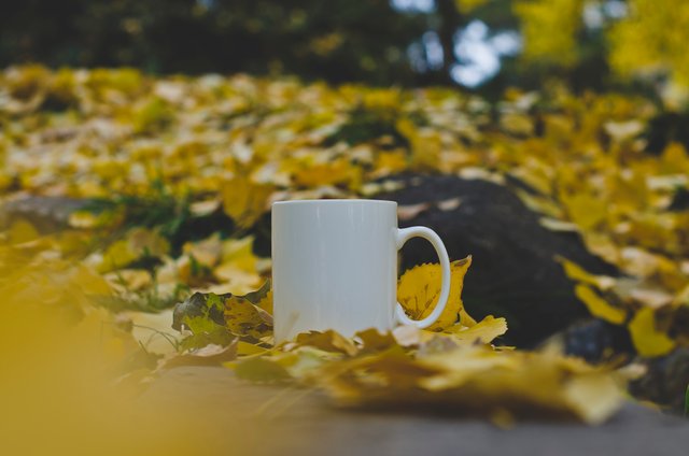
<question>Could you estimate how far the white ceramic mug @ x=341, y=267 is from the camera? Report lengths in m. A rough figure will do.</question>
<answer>0.74</answer>
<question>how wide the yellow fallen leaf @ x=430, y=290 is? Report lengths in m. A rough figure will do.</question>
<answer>0.05</answer>
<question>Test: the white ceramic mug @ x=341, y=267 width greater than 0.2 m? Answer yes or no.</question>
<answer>No</answer>
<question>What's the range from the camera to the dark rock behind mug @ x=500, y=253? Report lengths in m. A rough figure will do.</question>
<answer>1.16</answer>
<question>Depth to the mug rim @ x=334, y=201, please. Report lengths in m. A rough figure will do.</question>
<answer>0.74</answer>
